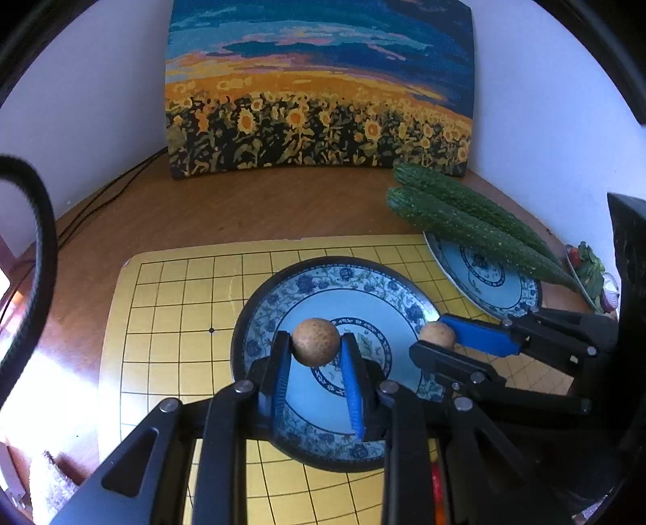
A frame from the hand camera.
Operator: Tell me the distance from the viewpoint to the small round brown fruit at 316,341.
Robot: Around 0.108 meters.
Operator: Tell me how far into the scene the sunflower painting at 318,89 sits, measured from the camera.
Robot: About 0.249 meters from the camera.
Operator: From the camera's point of view, which is nearer: the spot at 411,230 or the empty blue-and-white floral plate at 282,294?
Robot: The empty blue-and-white floral plate at 282,294 is closer to the camera.
Operator: What distance is the spot at 304,346 from the camera at?
Robot: Roughly 0.108 meters.
Operator: In terms of depth, which comes first from the camera: the wooden table at 242,210 or the spot at 198,251?
Robot: The spot at 198,251 is the nearer one.
Operator: how far away is the spot at 166,346 from the camera in this shot
Robot: Maybe 0.143 meters.
Operator: Check whether the spot at 248,353 lies at a greater depth than the spot at 352,244. Answer yes or no.
Robot: no
